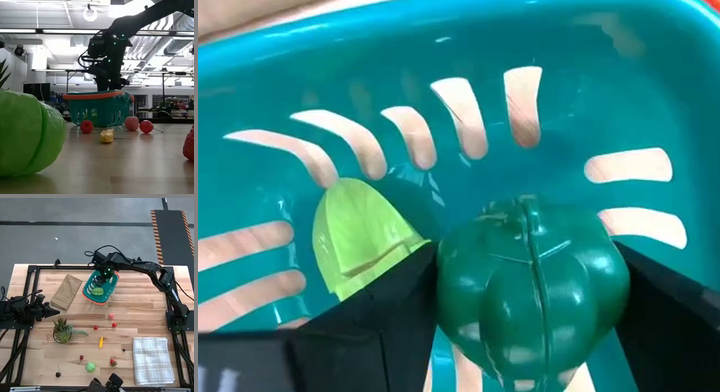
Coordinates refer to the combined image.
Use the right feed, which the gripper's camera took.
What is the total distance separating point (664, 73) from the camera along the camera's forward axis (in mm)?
100

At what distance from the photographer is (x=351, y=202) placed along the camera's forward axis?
16.1cm

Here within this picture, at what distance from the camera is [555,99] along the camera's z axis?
0.483ft

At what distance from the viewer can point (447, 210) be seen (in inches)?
7.24

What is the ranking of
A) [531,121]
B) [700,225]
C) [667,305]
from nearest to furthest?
[667,305] < [700,225] < [531,121]

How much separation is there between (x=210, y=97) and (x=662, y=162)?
14.7 cm

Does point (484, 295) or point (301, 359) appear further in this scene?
point (484, 295)

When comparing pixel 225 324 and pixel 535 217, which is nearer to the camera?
pixel 535 217

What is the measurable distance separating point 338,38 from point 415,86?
43mm

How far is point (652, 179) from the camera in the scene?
140mm

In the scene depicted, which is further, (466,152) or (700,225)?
(466,152)

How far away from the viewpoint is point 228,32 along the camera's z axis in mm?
190

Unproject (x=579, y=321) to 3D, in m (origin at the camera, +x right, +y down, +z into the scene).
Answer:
(0.025, 0.026, 0.073)

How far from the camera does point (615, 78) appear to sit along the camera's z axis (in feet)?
0.378

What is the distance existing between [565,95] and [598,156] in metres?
0.041

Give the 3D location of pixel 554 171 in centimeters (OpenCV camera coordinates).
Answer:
(4.7, -1.2, 17.3)

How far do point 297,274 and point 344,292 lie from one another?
0.066m

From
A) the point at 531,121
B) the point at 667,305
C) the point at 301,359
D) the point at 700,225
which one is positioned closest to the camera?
the point at 301,359

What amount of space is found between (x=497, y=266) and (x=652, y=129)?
0.085 m

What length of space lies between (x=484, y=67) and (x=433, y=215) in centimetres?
8.8

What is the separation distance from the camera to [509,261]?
0.259 ft

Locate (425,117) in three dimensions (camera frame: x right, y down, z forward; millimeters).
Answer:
(-14, -35, 164)

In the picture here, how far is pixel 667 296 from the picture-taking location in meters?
0.069
